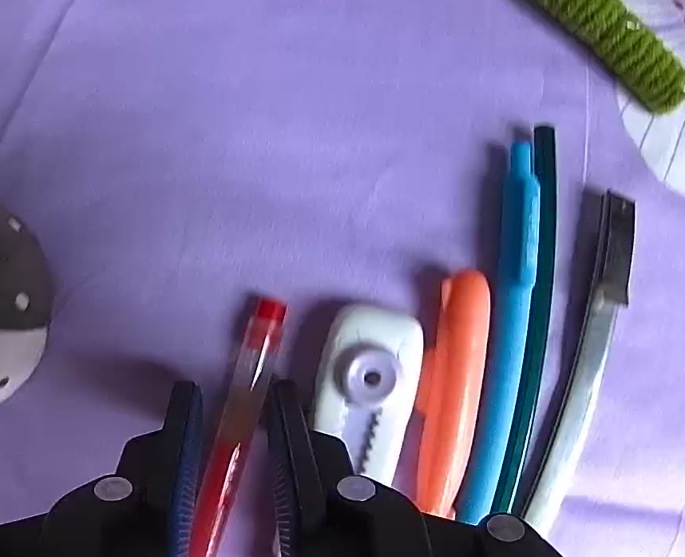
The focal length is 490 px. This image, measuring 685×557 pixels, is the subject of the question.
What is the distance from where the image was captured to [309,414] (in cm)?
11.6

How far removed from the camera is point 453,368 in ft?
0.385

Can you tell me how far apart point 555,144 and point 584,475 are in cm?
9.5

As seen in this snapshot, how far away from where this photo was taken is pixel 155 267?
132 millimetres

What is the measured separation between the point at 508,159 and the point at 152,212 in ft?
0.353

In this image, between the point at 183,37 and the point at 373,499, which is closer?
the point at 373,499

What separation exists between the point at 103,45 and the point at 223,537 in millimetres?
167

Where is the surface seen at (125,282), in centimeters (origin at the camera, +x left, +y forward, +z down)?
(6.2, 13.1, 0.1)

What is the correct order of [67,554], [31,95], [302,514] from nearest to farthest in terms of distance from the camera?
[67,554] → [302,514] → [31,95]

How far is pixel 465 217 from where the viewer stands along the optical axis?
0.449 feet

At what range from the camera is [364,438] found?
11.2cm

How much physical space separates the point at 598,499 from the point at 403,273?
9.2cm

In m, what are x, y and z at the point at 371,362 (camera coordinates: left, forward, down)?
(-0.007, 0.112, 0.019)

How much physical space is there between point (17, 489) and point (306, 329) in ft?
0.343

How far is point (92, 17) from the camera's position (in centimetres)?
14.9

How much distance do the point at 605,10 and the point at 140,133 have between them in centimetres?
16.1

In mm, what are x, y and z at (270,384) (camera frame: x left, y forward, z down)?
(19, 128, 28)

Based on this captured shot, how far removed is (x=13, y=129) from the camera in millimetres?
140

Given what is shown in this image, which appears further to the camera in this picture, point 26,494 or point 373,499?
point 26,494

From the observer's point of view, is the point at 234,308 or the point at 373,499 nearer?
the point at 373,499

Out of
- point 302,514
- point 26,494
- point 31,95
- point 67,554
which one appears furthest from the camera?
point 31,95

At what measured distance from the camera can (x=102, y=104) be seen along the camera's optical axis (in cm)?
14.2

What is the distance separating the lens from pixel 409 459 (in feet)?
0.398
